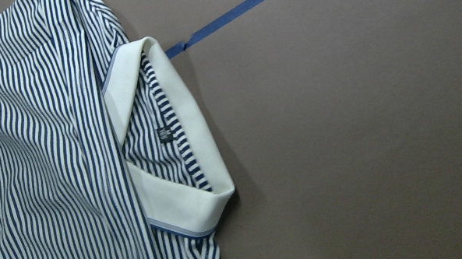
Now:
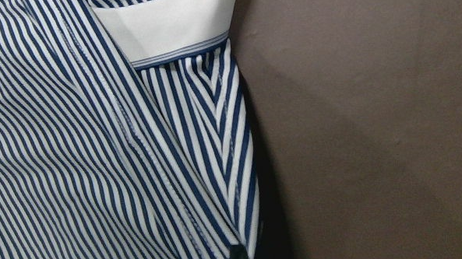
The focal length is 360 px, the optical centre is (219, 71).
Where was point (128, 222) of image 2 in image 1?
out of view
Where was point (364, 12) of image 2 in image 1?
[304, 244]
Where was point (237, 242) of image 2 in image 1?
out of view
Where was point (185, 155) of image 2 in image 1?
out of view
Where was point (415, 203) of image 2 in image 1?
out of view
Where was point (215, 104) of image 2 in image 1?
out of view
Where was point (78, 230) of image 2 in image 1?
out of view
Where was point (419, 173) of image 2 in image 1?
out of view
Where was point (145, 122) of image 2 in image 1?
out of view
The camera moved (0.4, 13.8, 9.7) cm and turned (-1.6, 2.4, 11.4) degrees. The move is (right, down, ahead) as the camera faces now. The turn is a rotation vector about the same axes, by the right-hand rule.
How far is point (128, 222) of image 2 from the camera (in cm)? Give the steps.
Match in image 1: out of view, so can't triangulate
Depth by eye ~ 22.8 cm
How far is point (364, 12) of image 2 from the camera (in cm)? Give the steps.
Match in image 1: (304, 244)
Lens distortion: small
Corrected for the turn = (304, 244) rotated by (1.6, -2.4, -11.4) degrees = (318, 212)
Shift in y = 212 - 12 = 200 px
Pixels from centre = 212 - 71 = 141 px
Depth = (focal length * move down - pixels from centre * move ahead) / shift = (360 * 13.8 - 141 * 9.7) / 200 = (4968 - 1367.7) / 200 = 3600.3 / 200 = 18.0 cm
